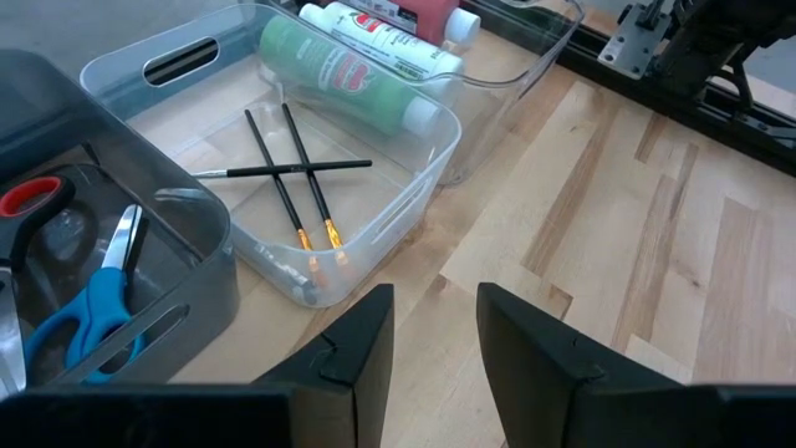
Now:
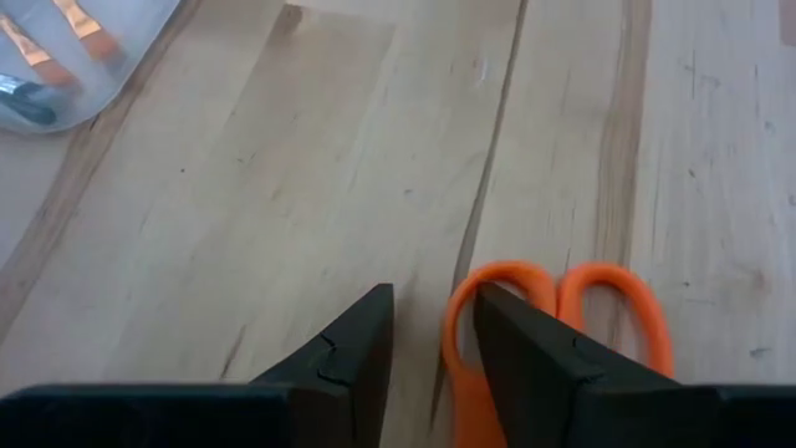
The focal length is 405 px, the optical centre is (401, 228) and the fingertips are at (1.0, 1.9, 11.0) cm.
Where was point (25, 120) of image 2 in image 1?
[303, 298]
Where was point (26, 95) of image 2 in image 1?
[308, 286]
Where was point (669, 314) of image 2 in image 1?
out of view
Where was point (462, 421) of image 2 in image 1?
out of view
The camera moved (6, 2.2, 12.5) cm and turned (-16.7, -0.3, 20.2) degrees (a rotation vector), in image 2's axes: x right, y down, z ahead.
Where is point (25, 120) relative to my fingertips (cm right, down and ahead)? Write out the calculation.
Same point in image 1: (303, 298)
Lens distortion: small
Without the rotation = (303, 298) rotated by (16.7, 0.3, -20.2) degrees = (316, 210)
Disparity in x = 316 - 25 = 291 px
Pixels from centre = 316 - 401 = -85 px
Depth = (focal length × move right - pixels from centre × move ahead) / disparity = (405 × 6 - (-85) × 12.5) / 291 = (2430 - (-1062.5)) / 291 = 3492.5 / 291 = 12.0 cm
Right of the camera ≈ -11.3 cm
Down from the camera ≈ -3.3 cm
From the fingertips = (right, down, depth) - fingertips = (-11.3, -3.3, 12.0) - (1.0, 1.9, 11.0) = (-12.3, -5.2, 1.0) cm
Between the fingers? no
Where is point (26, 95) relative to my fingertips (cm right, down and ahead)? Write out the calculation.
Same point in image 1: (308, 286)
Lens distortion: small
Without the rotation = (308, 286) rotated by (16.7, 0.3, -20.2) degrees = (316, 198)
Disparity in x = 316 - 26 = 290 px
Pixels from centre = 316 - 401 = -85 px
Depth = (focal length × move right - pixels from centre × move ahead) / disparity = (405 × 6 - (-85) × 12.5) / 290 = (2430 - (-1062.5)) / 290 = 3492.5 / 290 = 12.0 cm
Right of the camera ≈ -11.3 cm
Down from the camera ≈ -4.0 cm
From the fingertips = (right, down, depth) - fingertips = (-11.3, -4.0, 12.0) - (1.0, 1.9, 11.0) = (-12.3, -5.9, 1.0) cm
Between the fingers? no
